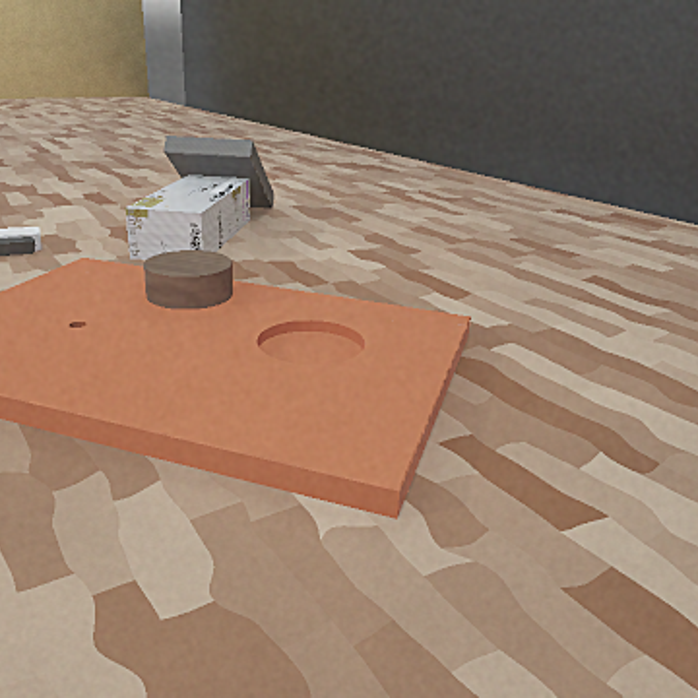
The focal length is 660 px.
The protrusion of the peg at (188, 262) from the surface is 15 mm.
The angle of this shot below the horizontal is 25°.
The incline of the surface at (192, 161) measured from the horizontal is 38°.
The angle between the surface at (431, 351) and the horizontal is 0°.
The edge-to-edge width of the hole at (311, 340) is 42 mm.
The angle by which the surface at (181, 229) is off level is 90°.
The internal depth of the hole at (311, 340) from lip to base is 5 mm.
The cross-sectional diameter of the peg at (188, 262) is 39 mm.
